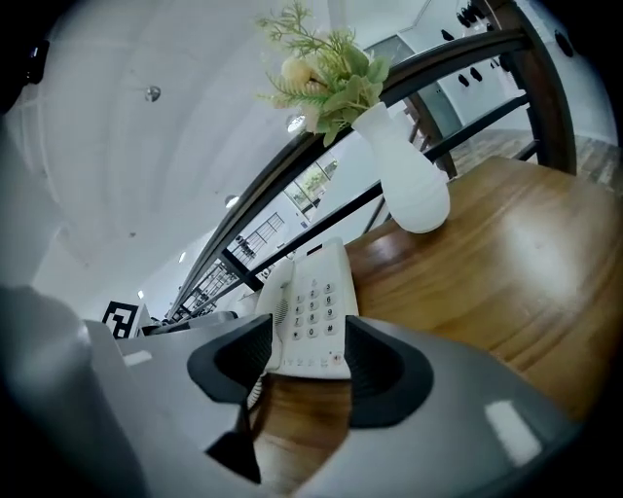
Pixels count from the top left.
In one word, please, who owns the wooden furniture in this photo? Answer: Unknown
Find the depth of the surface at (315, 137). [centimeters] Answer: 33.1 centimeters
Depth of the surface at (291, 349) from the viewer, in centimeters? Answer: 17.7 centimeters
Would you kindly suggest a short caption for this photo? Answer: Gripper reaching toward a telephone beside a vase
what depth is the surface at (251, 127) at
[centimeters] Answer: 348.6 centimeters
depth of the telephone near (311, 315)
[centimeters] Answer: 19.0 centimeters
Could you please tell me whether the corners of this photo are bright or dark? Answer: The corners are dark, with black shading around the rounded view.
